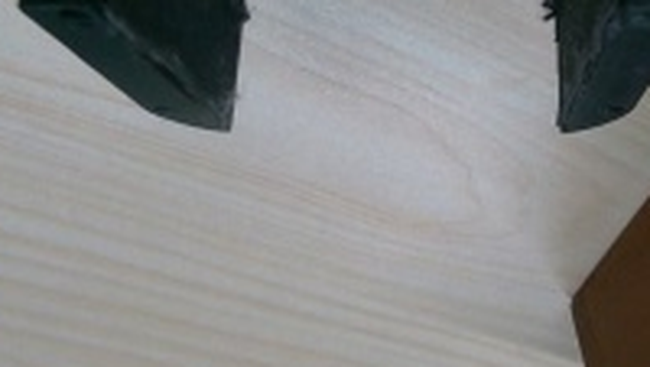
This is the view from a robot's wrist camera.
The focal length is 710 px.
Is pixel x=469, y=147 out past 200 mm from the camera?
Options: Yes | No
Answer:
No
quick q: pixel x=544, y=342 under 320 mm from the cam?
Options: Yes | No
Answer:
Yes
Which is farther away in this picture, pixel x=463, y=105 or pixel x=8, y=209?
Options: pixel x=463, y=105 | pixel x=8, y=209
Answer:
pixel x=8, y=209
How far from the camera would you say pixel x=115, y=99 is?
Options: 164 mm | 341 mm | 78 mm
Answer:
164 mm
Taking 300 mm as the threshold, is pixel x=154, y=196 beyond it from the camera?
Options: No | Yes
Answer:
No
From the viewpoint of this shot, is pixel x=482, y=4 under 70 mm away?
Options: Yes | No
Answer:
No
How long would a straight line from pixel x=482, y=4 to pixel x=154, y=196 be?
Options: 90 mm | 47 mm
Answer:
90 mm
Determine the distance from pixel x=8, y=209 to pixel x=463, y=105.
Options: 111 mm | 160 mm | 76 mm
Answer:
111 mm
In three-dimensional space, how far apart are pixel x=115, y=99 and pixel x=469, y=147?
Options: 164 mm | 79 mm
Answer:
79 mm
